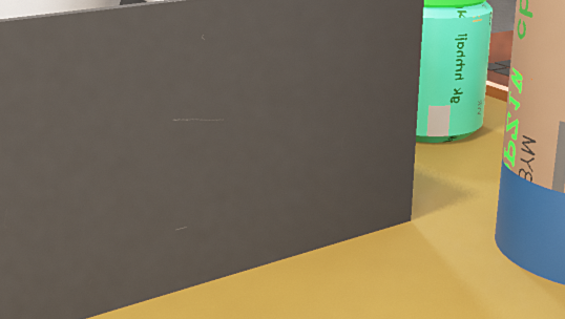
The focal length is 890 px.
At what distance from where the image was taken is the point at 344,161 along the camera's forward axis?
401 mm

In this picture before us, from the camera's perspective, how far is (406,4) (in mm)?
395

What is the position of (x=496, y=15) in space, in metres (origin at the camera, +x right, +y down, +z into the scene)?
(0.222, -0.151, 0.938)

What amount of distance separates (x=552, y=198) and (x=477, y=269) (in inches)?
1.78

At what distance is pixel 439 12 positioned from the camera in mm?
517

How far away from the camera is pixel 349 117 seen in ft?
1.29

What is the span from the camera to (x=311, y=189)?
39.4 cm

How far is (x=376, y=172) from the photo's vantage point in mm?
414

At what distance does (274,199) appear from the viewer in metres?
0.38

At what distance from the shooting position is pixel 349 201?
16.12 inches

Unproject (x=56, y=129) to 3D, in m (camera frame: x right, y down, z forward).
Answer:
(-0.081, -0.011, 0.314)

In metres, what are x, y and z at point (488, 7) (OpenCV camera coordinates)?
(0.123, -0.090, 0.536)

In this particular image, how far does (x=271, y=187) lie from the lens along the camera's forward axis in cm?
38.0
